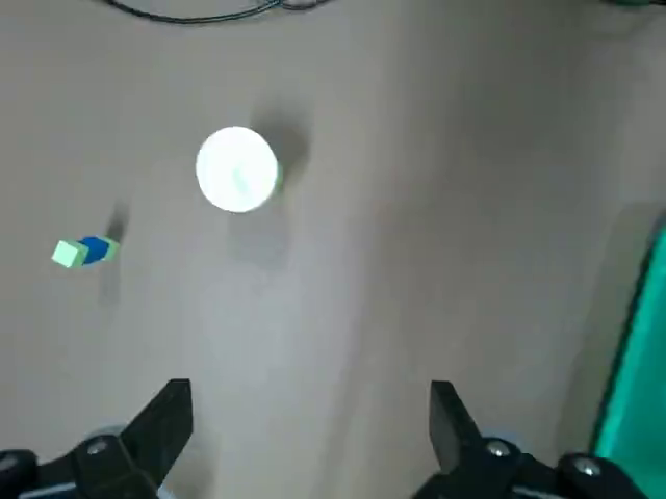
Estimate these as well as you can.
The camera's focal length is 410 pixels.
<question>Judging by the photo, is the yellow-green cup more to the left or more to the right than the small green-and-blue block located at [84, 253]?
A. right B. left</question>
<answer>A</answer>
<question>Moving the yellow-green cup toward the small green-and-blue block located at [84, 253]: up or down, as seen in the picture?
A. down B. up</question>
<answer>A</answer>
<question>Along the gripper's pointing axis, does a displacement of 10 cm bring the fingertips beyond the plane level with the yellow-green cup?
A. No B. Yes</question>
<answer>A</answer>
